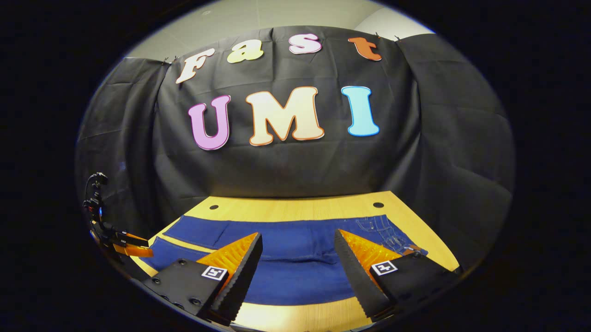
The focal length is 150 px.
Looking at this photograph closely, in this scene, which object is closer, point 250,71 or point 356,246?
point 356,246

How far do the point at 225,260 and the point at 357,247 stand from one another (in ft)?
0.371

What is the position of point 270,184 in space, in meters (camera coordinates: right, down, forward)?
(-0.133, 0.092, 0.801)

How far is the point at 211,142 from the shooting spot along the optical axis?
2.417 ft

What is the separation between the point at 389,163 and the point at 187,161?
1242 millimetres

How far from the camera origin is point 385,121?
0.674 metres

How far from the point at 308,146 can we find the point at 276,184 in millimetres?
287

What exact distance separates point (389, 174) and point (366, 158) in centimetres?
20.9

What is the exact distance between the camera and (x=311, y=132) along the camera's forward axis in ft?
2.348

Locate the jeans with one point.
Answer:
(295, 251)

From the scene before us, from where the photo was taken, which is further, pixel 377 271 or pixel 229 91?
pixel 229 91

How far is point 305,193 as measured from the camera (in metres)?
0.806

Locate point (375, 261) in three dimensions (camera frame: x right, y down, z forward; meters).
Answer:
(0.060, 0.078, 0.079)

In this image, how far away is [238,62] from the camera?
616 millimetres

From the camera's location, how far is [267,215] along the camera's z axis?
0.644 metres

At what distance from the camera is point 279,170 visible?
0.775 meters

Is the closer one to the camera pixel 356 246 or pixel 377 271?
pixel 377 271

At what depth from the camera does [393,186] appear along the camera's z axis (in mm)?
774
